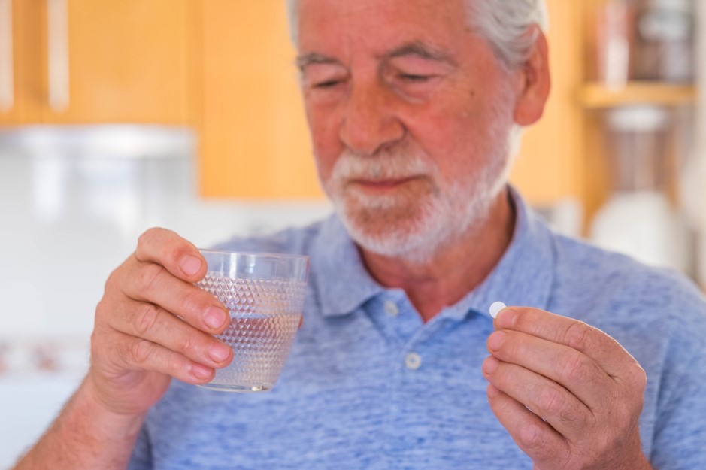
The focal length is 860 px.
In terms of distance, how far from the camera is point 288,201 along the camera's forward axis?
93.4 inches

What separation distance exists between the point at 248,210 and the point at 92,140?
504 millimetres

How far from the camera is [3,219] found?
8.77 feet

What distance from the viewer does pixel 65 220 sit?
2693 millimetres

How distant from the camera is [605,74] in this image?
2.30 metres

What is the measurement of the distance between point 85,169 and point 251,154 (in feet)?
2.13

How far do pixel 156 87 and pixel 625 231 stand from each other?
1.31 meters

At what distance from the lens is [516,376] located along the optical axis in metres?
0.80

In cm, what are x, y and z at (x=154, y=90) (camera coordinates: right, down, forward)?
(-54, -39, 235)

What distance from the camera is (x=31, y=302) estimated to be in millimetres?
2666

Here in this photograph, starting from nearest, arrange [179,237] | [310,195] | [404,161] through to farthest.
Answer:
[179,237] → [404,161] → [310,195]

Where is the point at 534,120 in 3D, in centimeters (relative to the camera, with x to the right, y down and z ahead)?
(27, -17, 128)

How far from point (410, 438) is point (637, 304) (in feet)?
1.17

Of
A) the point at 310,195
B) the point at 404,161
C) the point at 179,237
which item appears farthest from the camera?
the point at 310,195

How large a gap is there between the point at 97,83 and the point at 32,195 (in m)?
0.53

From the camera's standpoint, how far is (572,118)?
2.34m

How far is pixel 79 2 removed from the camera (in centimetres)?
234

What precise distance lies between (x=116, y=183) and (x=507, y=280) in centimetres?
180

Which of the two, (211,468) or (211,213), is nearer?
(211,468)

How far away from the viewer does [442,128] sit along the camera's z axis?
115 cm

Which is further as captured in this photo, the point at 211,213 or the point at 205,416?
the point at 211,213

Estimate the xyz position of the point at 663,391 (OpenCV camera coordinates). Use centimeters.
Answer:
(39, 20, 110)

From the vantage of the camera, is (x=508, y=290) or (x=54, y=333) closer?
(x=508, y=290)
